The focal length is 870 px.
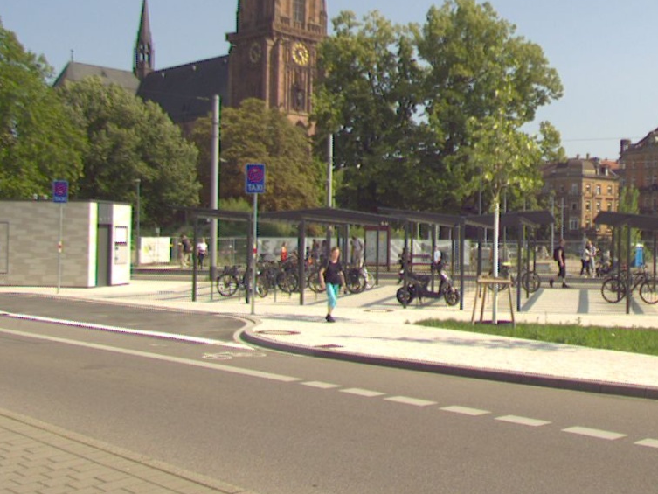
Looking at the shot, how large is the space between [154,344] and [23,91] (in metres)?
64.6

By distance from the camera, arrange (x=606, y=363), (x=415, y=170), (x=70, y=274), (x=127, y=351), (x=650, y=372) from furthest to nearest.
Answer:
(x=415, y=170)
(x=70, y=274)
(x=127, y=351)
(x=606, y=363)
(x=650, y=372)

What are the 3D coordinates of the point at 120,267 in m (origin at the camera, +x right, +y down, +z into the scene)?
(-7.19, 0.71, 32.55)

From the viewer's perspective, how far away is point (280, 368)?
1121 cm

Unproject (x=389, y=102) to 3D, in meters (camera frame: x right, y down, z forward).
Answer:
(5.24, -11.81, 73.55)

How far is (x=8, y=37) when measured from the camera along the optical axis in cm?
7767

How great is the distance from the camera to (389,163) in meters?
65.4

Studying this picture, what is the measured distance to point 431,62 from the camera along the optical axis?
66.1 metres

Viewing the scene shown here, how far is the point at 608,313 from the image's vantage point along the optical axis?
22.2 m

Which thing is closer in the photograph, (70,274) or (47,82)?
(70,274)

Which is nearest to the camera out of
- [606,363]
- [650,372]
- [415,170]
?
[650,372]

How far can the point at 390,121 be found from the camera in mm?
68692

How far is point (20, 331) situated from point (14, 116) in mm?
62079

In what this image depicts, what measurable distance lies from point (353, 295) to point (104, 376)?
57.9ft

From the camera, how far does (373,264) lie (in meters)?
44.9

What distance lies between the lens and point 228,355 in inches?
503

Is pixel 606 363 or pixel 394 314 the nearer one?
pixel 606 363

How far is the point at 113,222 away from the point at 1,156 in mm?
46192

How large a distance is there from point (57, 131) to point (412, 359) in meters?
70.6

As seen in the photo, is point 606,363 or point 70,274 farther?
point 70,274

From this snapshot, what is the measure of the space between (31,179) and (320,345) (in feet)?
219

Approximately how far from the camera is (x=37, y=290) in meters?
30.7

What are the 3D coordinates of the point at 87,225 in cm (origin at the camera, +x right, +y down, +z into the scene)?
(-776, -74, 3057)
